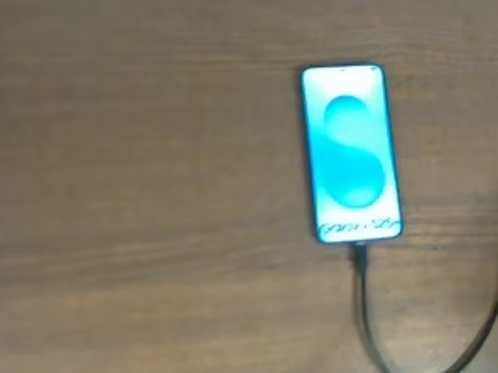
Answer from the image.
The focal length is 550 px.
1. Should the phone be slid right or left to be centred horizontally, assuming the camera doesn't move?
left
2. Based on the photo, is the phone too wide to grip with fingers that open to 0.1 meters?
no
